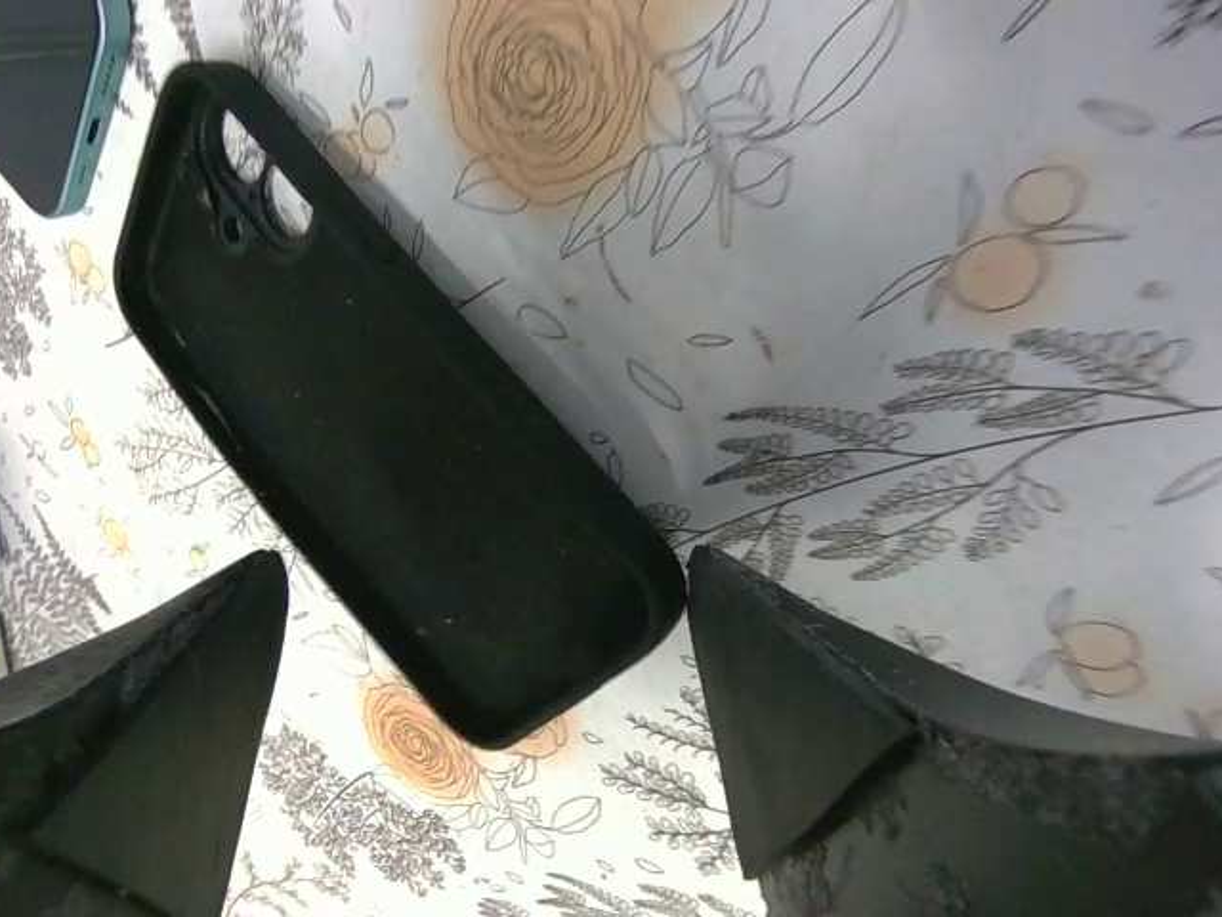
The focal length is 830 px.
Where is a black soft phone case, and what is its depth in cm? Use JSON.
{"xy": [489, 554], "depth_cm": 18.3}
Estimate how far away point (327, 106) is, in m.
0.165
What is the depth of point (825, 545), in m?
0.143
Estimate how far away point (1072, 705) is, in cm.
13.1
